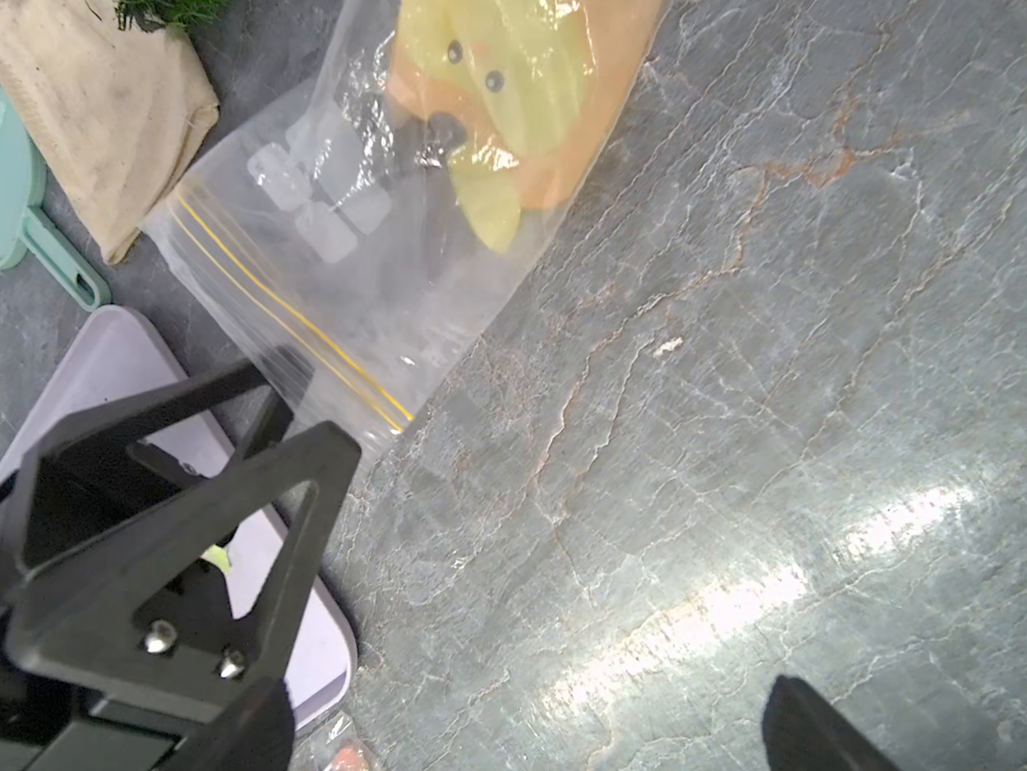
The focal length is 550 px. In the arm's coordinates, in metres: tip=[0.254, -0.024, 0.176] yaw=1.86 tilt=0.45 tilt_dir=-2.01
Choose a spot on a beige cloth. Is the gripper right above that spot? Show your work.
Beige cloth: at (111, 94)
Where the gripper would land: (650, 462)
Error right in the picture ≈ -0.312 m
Error up in the picture ≈ 0.174 m
Picture right, in the arm's axes = (cos(yaw), sin(yaw)) = (cos(1.86), sin(1.86)) = (-0.285, 0.958)
Picture up, in the arm's axes = (-sin(yaw), cos(yaw)) = (-0.958, -0.285)
Move = error right × picture right + error up × picture up = -0.312 × (-0.285, 0.958) + 0.174 × (-0.958, -0.285) = (-0.078, -0.348) m
New position = tip + move = (0.254, -0.024) + (-0.078, -0.348) = (0.176, -0.372) m
Length of the move = √((-0.078)² + (-0.348)²) = 0.357 m
Lined up (within 0.02 m)? 0.357 ≥ 0.02, so no
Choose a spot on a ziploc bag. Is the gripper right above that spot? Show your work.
Ziploc bag: at (450, 73)
Where the gripper would land: (650, 462)
Error right in the picture ≈ -0.085 m
Error up in the picture ≈ 0.154 m
Picture right, in the arm's axes = (cos(yaw), sin(yaw)) = (cos(1.86), sin(1.86)) = (-0.285, 0.958)
Picture up, in the arm's axes = (-sin(yaw), cos(yaw)) = (-0.958, -0.285)
Move = error right × picture right + error up × picture up = -0.085 × (-0.285, 0.958) + 0.154 × (-0.958, -0.285) = (-0.123, -0.125) m
New position = tip + move = (0.254, -0.024) + (-0.123, -0.125) = (0.131, -0.149) m
Length of the move = √((-0.123)² + (-0.125)²) = 0.175 m
Lined up (within 0.02 m)? 0.175 ≥ 0.02, so no
